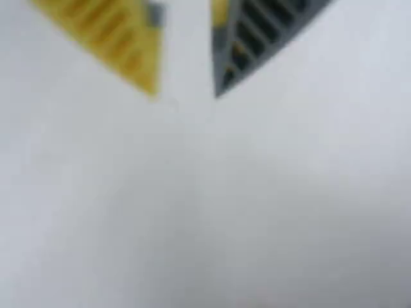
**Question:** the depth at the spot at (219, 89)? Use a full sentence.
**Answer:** The z-distance from the camera to the spot at (219, 89) is 3.7 in.

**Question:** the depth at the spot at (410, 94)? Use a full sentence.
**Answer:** The z-distance from the camera to the spot at (410, 94) is 5.2 in.

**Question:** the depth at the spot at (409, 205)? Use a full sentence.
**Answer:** The z-distance from the camera to the spot at (409, 205) is 5.8 in.

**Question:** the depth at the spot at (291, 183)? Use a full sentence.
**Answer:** The z-distance from the camera to the spot at (291, 183) is 6.0 in.

